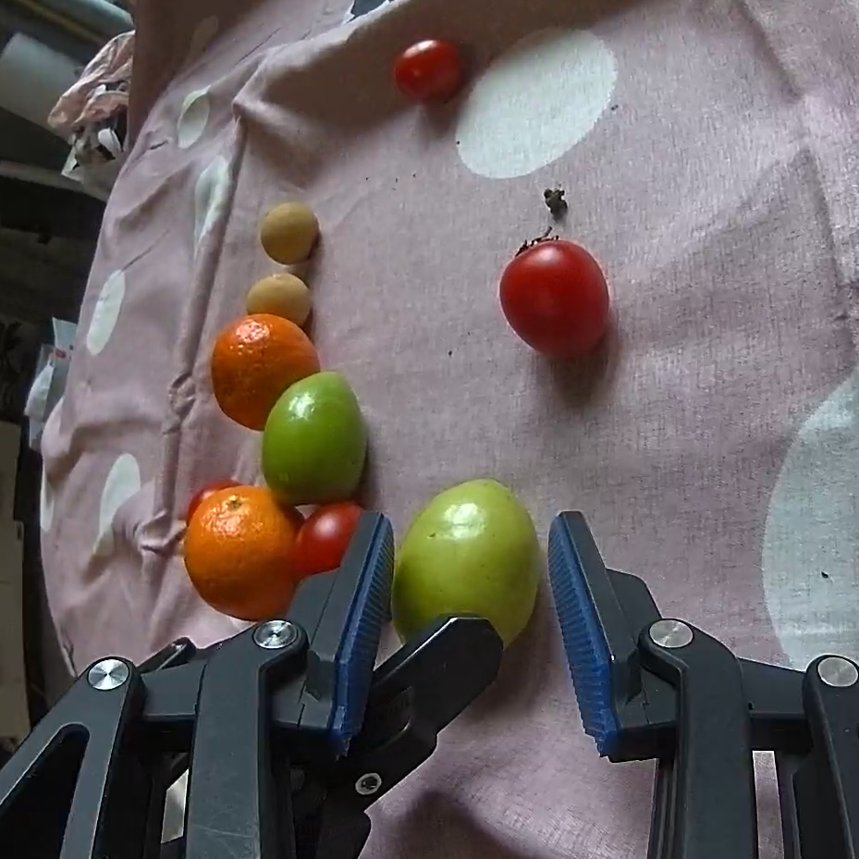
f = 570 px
If you widened the canvas to add room next to the red stemmed tomato at (326, 533) on the side away from the glossy red tomato at (553, 287), which edge would you extend, left or right?
left
If fog creeps into the image from the top edge, which of the glossy red tomato at (553, 287) or the red stemmed tomato at (326, 533) is swallowed first?
the glossy red tomato
Claim one: the red stemmed tomato at (326, 533) sits left of the glossy red tomato at (553, 287). Claim two: the red stemmed tomato at (326, 533) sits right of the glossy red tomato at (553, 287). Which claim is true, the second claim or the first claim?
the first claim
